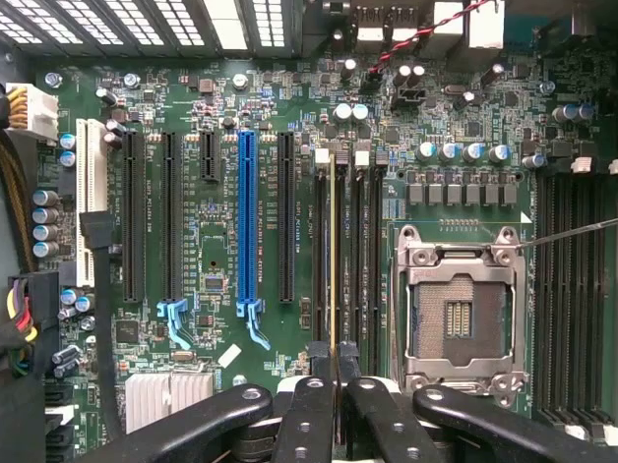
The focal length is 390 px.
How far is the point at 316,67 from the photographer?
8.42 inches

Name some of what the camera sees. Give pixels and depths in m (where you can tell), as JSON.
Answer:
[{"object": "ram", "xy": [333, 249]}, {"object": "silver-framed square processor socket", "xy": [460, 308], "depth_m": 0.214}, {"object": "green motherboard", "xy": [213, 123], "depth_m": 0.213}]

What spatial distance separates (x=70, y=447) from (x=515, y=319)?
0.257 m

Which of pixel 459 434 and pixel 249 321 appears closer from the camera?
pixel 459 434

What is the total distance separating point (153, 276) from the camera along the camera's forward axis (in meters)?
0.213

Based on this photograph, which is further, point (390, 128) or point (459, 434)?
point (390, 128)

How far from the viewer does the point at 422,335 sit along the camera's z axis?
21.3cm

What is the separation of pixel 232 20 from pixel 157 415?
201 millimetres

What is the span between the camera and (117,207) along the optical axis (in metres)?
0.212

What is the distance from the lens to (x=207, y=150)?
0.203m

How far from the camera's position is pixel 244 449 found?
0.091m

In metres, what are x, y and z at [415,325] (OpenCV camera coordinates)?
(0.059, 0.052, 0.213)

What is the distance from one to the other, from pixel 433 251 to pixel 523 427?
0.434 feet

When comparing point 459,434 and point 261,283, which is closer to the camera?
point 459,434

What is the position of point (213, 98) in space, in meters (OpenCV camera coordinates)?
(-0.053, -0.073, 0.213)

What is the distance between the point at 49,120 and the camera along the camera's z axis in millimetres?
202

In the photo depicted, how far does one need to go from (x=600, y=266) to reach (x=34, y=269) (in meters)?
0.314

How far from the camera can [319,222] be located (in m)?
0.212
